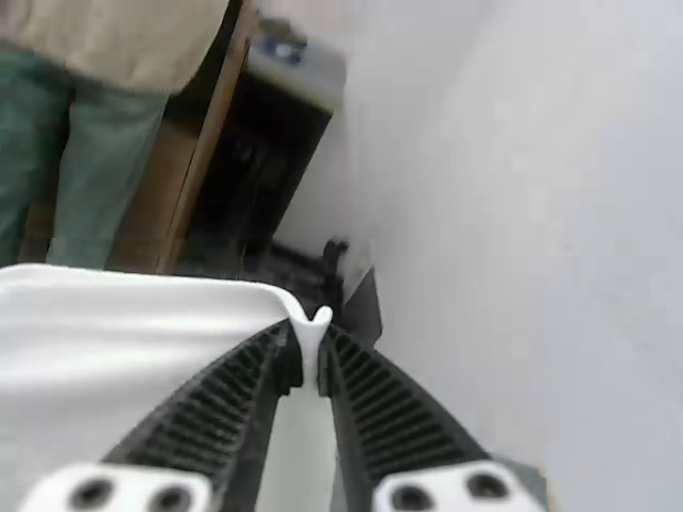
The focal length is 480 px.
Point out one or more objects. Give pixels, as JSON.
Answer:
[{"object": "white shirt", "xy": [117, 363]}]

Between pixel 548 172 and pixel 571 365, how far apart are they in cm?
28.8

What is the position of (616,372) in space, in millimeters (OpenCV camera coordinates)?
(301, 132, 521)

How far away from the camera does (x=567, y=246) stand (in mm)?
643

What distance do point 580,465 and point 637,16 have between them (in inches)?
22.10

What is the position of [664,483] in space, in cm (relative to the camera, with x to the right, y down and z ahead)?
(30.2, 21.4, 44.0)

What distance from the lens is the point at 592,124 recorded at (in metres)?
0.65

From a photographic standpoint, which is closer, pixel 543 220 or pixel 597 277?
pixel 597 277

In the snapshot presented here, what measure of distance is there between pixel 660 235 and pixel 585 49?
342mm

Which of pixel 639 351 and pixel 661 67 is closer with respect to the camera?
pixel 639 351

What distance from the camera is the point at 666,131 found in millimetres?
538

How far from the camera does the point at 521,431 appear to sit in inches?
25.02

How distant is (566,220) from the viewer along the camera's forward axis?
2.159 ft

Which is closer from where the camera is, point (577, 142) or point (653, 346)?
point (653, 346)

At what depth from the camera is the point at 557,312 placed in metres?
0.63

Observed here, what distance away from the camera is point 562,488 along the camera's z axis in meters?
0.55

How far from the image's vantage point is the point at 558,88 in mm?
747

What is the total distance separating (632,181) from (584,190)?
2.89 inches
